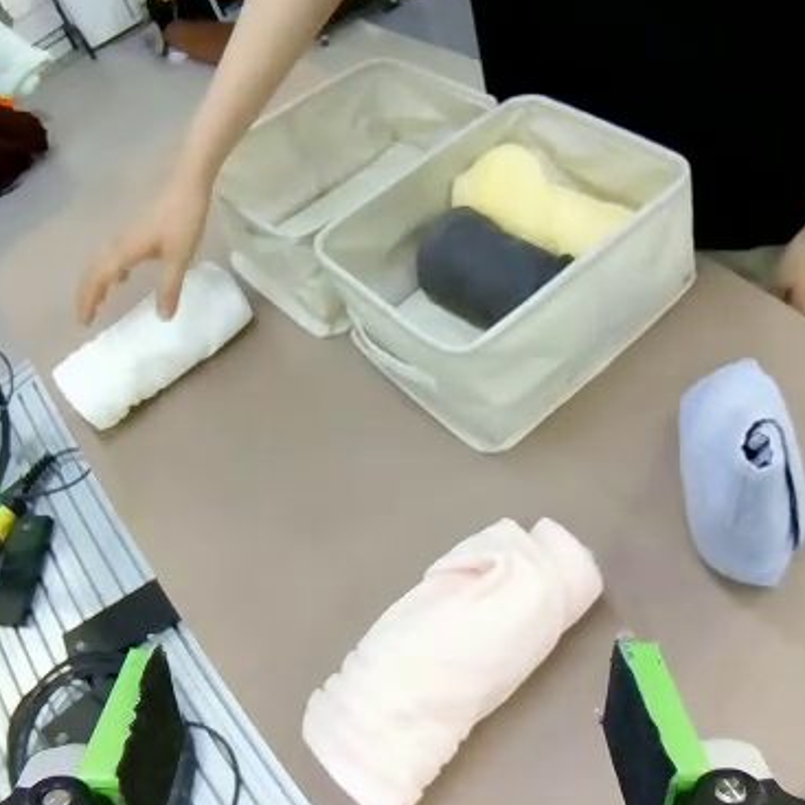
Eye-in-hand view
### Suppose I mirror this picture across its horizontal axis. Would the white roll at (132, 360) then appear on the left or right? Format: JSON
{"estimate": "left"}

### To bring the white roll to the middle of the view, should the viewport pan left or right? Format: JSON
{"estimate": "left"}

